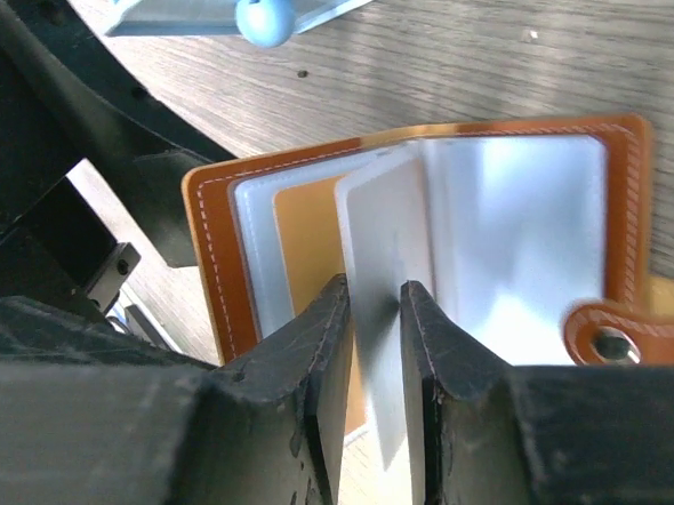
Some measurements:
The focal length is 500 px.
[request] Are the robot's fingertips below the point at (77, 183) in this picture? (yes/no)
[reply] Yes
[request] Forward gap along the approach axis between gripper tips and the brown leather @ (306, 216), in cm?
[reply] Roughly 0.7 centimetres
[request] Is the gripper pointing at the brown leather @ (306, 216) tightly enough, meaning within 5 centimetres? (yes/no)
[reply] Yes
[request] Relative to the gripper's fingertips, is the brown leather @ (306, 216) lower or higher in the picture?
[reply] Higher
